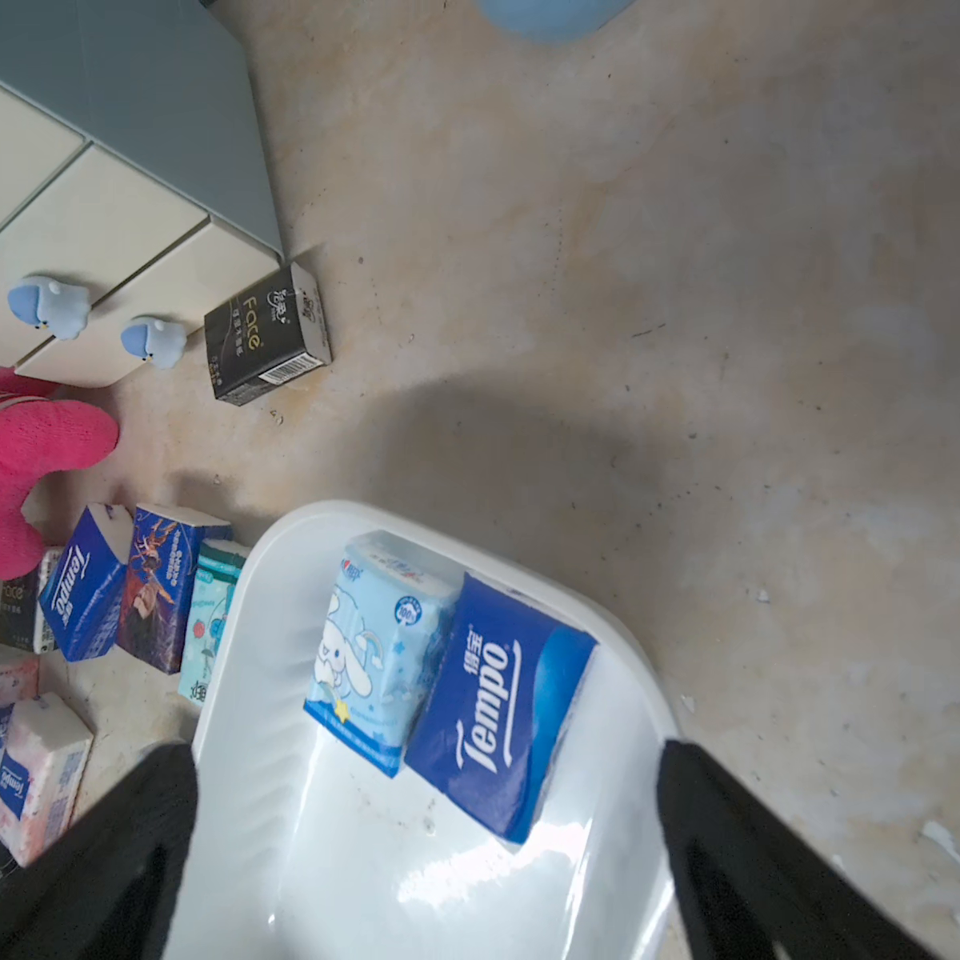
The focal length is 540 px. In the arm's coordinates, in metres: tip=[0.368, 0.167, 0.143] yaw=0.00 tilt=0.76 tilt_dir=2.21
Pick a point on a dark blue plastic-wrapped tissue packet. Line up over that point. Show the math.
Dark blue plastic-wrapped tissue packet: at (517, 658)
Where the gripper would land: (550, 668)
Gap right in the picture ≈ -0.010 m
Gap up in the picture ≈ 0.002 m
Picture right, in the arm's axes = (cos(yaw), sin(yaw)) = (cos(0.00), sin(0.00)) = (1.000, 0.000)
Picture up, in the arm's axes = (-sin(yaw), cos(yaw)) = (0.000, 1.000)
Move = gap right * picture right + gap up * picture up = -0.010 * (1.000, 0.000) + 0.002 * (0.000, 1.000) = (-0.010, 0.002) m
Goal = tip + move = (0.368, 0.167) + (-0.010, 0.002) = (0.358, 0.169) m
Distance to move = sqrt((-0.010)^2 + 0.002^2) = 0.010 m
Lined up before the move (within 0.02 m)? 0.010 < 0.02, so yes
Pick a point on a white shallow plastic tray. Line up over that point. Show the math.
White shallow plastic tray: at (341, 865)
Where the gripper would land: (550, 668)
Gap right in the picture ≈ -0.108 m
Gap up in the picture ≈ -0.102 m
Picture right, in the arm's axes = (cos(yaw), sin(yaw)) = (cos(0.00), sin(0.00)) = (1.000, 0.000)
Picture up, in the arm's axes = (-sin(yaw), cos(yaw)) = (0.000, 1.000)
Move = gap right * picture right + gap up * picture up = -0.108 * (1.000, 0.000) + (-0.102) * (0.000, 1.000) = (-0.108, -0.102) m
Goal = tip + move = (0.368, 0.167) + (-0.108, -0.102) = (0.260, 0.065) m
Distance to move = sqrt((-0.108)^2 + (-0.102)^2) = 0.149 m
Lined up before the move (within 0.02 m)? 0.149 >= 0.02, so no
